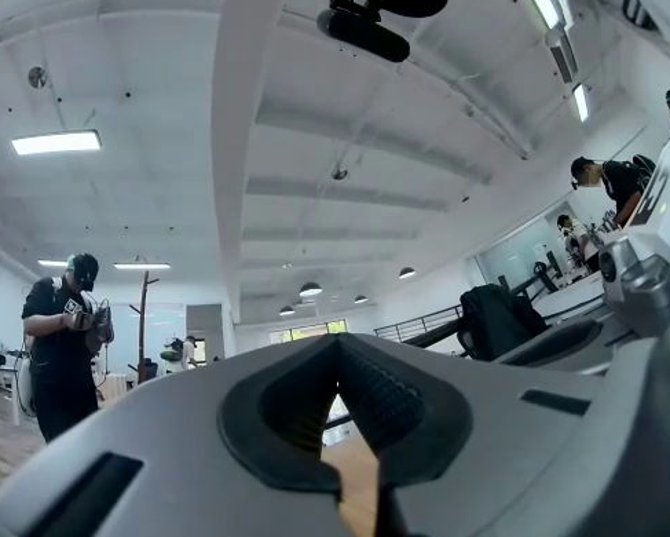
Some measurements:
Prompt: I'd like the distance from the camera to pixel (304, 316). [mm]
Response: approx. 6722 millimeters

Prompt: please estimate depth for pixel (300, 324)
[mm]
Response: approx. 6596 millimeters

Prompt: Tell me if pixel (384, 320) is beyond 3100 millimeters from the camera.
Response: yes

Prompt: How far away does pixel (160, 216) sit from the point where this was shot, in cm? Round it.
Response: approx. 325 centimeters

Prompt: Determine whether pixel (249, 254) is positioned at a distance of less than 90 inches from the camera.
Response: no

